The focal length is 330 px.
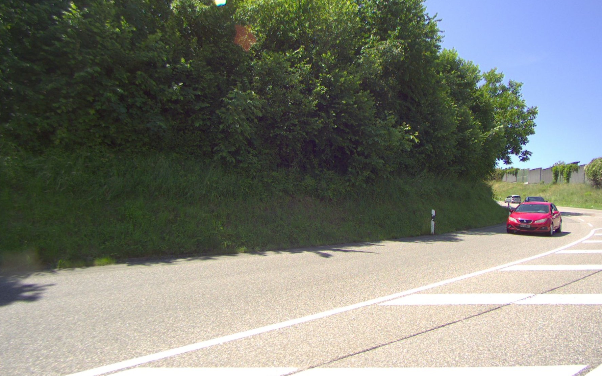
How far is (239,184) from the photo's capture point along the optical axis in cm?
1105

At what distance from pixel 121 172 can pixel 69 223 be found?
231cm

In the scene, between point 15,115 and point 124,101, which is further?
point 124,101

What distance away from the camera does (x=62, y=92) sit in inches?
365

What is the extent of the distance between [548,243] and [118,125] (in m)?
14.1

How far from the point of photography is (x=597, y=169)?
51.5m

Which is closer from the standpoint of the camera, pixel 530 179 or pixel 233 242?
pixel 233 242

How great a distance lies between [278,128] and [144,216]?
588 centimetres

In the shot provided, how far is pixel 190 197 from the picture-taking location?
979 cm

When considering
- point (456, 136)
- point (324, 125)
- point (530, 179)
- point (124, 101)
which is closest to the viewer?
point (124, 101)

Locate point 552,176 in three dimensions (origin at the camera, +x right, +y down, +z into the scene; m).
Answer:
(52.20, -2.26, 69.00)

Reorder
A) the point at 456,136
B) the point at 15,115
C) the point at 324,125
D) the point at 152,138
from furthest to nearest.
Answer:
the point at 456,136 → the point at 324,125 → the point at 152,138 → the point at 15,115

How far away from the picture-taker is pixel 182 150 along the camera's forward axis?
456 inches

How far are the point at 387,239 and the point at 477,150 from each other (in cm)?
1817

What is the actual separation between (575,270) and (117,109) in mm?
11752

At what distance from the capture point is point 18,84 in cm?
848

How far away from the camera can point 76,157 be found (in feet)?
30.3

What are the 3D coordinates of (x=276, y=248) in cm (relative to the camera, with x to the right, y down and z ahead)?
(-66, 157, 894)

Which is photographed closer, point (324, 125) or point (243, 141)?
point (243, 141)

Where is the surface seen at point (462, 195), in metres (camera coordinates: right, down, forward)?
(10.79, 0.49, 22.16)

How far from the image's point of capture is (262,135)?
1358 cm

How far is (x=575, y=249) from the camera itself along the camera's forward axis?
31.5ft

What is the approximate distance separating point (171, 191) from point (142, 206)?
102cm
